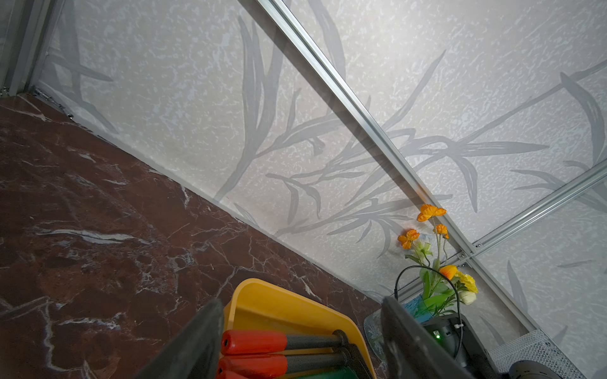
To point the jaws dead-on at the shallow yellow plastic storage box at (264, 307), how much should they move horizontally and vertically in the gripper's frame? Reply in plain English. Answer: Go 7.2 cm to the left and 28.5 cm down.
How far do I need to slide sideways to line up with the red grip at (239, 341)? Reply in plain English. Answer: Looks like 7.6 cm to the left.
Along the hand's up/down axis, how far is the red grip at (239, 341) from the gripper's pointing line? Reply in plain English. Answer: You need 18.2 cm down.
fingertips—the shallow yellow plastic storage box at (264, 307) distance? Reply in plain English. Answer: 35.9 cm.
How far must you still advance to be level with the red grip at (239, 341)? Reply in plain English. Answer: Around 8.9 cm to go.
